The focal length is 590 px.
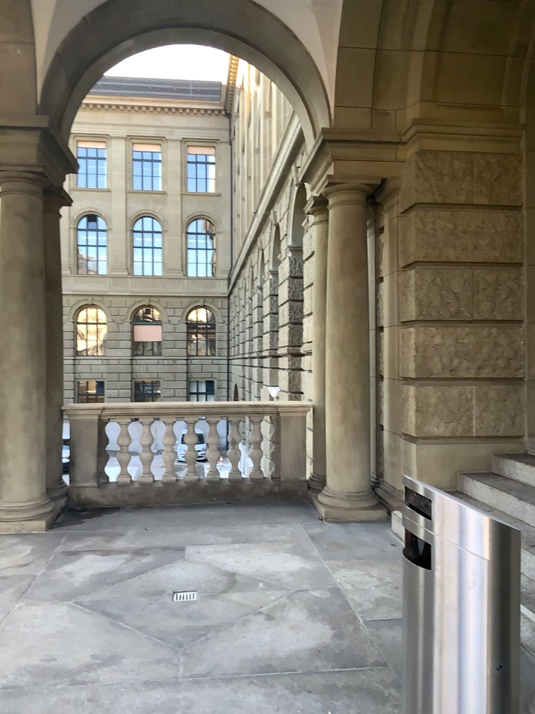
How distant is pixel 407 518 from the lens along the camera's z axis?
4141 millimetres

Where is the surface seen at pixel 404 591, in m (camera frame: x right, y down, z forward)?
(0.84, 1.47, 3.61)

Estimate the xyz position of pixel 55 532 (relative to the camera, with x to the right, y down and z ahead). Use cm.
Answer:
(-175, 152, 490)

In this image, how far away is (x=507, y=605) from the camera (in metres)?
1.80

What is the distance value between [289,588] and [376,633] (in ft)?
2.40

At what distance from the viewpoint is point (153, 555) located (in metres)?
4.33

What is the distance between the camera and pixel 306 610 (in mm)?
3371

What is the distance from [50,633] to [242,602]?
1.06 m

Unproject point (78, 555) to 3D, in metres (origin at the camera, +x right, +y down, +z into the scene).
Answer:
(-1.38, 1.50, 4.33)

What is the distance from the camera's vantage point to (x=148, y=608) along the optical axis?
3412 millimetres

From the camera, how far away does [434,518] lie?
183 centimetres

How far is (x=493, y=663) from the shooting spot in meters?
1.83

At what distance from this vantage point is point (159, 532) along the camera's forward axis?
492 centimetres

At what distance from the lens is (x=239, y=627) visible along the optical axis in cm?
317
